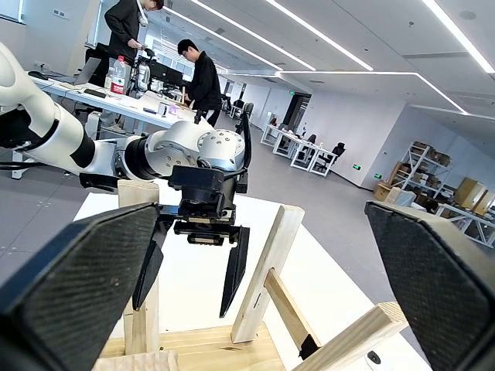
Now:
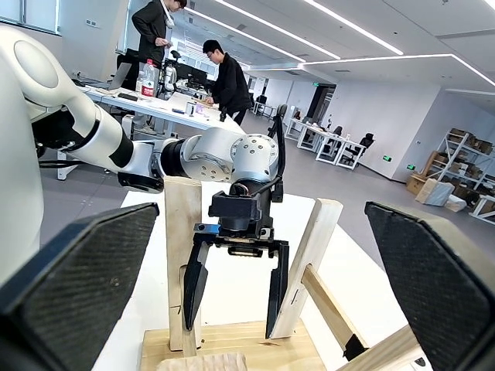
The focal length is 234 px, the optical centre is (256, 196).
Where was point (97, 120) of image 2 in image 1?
[56, 120]
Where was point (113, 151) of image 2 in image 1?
[73, 150]
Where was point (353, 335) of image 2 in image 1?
[308, 335]
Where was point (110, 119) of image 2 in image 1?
[71, 118]
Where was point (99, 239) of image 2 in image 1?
on the gripper
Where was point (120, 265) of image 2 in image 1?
on the gripper
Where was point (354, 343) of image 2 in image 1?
[309, 343]
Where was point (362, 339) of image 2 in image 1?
[316, 339]
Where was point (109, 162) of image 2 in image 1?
[69, 162]
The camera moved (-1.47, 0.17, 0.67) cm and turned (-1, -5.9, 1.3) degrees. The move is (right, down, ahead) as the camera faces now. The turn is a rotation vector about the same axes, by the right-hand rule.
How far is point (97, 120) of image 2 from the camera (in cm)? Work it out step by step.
In image 1: (56, 120)
Lens distortion: small
With the camera's turn undone = (56, 120) rotated by (1, 5.9, -1.3) degrees = (92, 125)
Disparity in x = 92 - 97 = -5 px, too small to triangulate
Depth: about 31.9 cm
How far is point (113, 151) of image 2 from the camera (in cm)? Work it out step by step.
In image 1: (73, 150)
Lens distortion: small
With the camera's turn undone = (73, 150) rotated by (1, 5.9, -1.3) degrees = (108, 153)
Disparity in x = 108 - 113 = -5 px, too small to triangulate
Depth: about 35.1 cm
